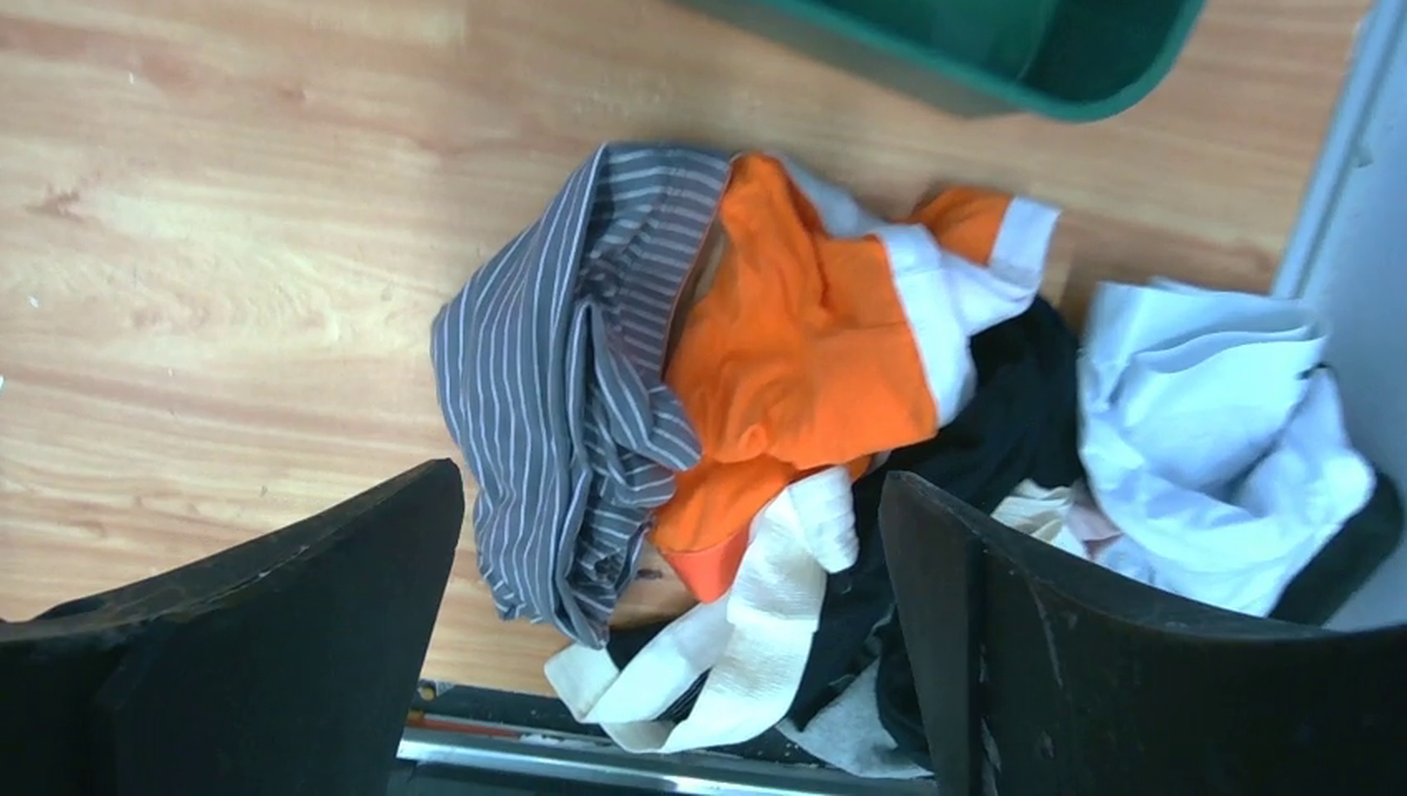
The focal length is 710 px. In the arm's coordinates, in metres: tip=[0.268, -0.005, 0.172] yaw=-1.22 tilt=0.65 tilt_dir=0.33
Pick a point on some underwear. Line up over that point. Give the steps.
Underwear: at (797, 367)
Where the gripper would land: (678, 362)
Gap right in the image ≈ 0.043 m
Gap up in the image ≈ 0.002 m
Image right, in the arm's axes = (cos(yaw), sin(yaw)) = (cos(-1.22), sin(-1.22)) = (0.344, -0.939)
Image up, in the arm's axes = (-sin(yaw), cos(yaw)) = (0.939, 0.344)
Move = gap right * image right + gap up * image up = 0.043 * (0.344, -0.939) + 0.002 * (0.939, 0.344) = (0.017, -0.040) m
New position = tip + move = (0.268, -0.005) + (0.017, -0.040) = (0.285, -0.045) m
Length of the move = sqrt(0.017^2 + (-0.040)^2) = 0.043 m
Lined up already (within 0.02 m)? 0.043 >= 0.02, so no
